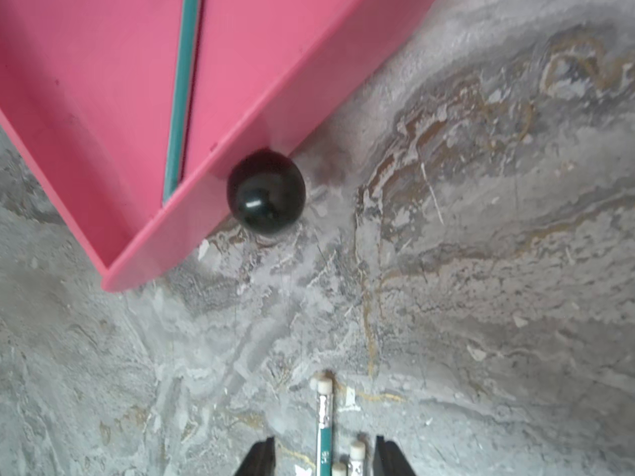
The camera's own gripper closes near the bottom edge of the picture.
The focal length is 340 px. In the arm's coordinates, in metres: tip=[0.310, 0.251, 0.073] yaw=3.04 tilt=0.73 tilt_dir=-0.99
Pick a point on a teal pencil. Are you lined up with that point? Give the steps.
Teal pencil: pixel (324, 387)
Going straight down, the gripper lands at: (397, 400)
Gap right in the picture ≈ -0.035 m
Gap up in the picture ≈ 0.002 m
Picture right, in the arm's axes = (cos(yaw), sin(yaw)) = (cos(3.04), sin(3.04)) = (-0.995, 0.101)
Picture up, in the arm's axes = (-sin(yaw), cos(yaw)) = (-0.101, -0.995)
Move = gap right × picture right + gap up × picture up = -0.035 × (-0.995, 0.101) + 0.002 × (-0.101, -0.995) = (0.035, -0.006) m
Target = tip + move = (0.310, 0.251) + (0.035, -0.006) = (0.345, 0.245) m
Distance to move = √(0.035² + (-0.006)²) = 0.036 m
Lined up (within 0.02 m)? 0.036 ≥ 0.02, so no
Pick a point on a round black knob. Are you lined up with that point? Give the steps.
Round black knob: pixel (267, 187)
Going straight down, the gripper lands at: (397, 400)
Gap right in the picture ≈ -0.030 m
Gap up in the picture ≈ 0.079 m
Picture right, in the arm's axes = (cos(yaw), sin(yaw)) = (cos(3.04), sin(3.04)) = (-0.995, 0.101)
Picture up, in the arm's axes = (-sin(yaw), cos(yaw)) = (-0.101, -0.995)
Move = gap right × picture right + gap up × picture up = -0.030 × (-0.995, 0.101) + 0.079 × (-0.101, -0.995) = (0.022, -0.082) m
Target = tip + move = (0.310, 0.251) + (0.022, -0.082) = (0.332, 0.169) m
Distance to move = √(0.022² + (-0.082)²) = 0.085 m
Lined up (within 0.02 m)? 0.085 ≥ 0.02, so no
